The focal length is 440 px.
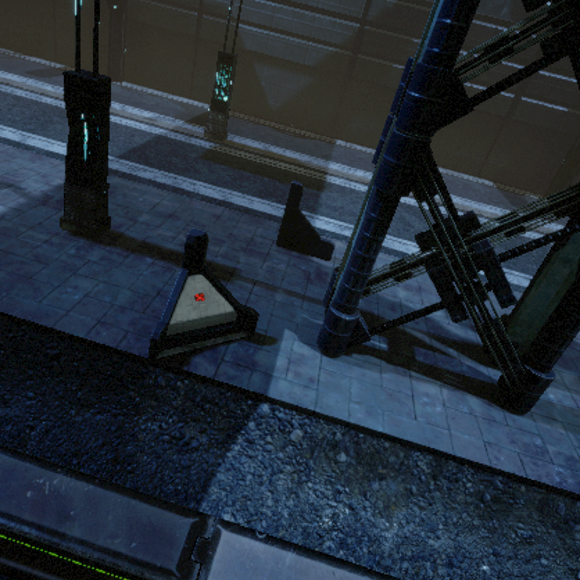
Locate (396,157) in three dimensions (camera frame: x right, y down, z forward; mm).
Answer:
(1108, -1410, 4743)

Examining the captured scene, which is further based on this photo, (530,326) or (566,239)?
(530,326)

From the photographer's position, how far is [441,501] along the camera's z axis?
5.32 metres

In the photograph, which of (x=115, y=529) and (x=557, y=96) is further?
(x=557, y=96)

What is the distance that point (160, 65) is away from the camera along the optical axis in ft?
57.0

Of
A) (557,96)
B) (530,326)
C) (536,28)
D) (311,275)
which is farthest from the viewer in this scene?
(557,96)

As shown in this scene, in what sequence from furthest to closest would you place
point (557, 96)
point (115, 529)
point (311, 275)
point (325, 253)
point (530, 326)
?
point (557, 96)
point (325, 253)
point (311, 275)
point (530, 326)
point (115, 529)

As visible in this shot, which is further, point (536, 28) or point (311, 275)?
point (311, 275)

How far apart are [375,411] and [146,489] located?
2.81m

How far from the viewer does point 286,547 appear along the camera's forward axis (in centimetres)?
426

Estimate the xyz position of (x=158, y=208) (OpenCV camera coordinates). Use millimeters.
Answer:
(-2652, -1640, 8704)

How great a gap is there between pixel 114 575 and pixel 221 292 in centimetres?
323

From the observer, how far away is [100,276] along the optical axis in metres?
6.36

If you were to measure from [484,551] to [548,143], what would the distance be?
16274 mm

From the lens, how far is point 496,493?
5.35m

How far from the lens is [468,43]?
15.6 m

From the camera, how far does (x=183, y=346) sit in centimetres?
556

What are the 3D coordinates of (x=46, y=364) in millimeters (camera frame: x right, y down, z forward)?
(-3004, 906, 5296)

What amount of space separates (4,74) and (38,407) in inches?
571

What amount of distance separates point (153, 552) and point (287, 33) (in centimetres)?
1716

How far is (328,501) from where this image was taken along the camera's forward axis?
5.20 m

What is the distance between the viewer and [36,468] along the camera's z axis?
13.8 ft

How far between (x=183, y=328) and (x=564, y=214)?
5049 mm
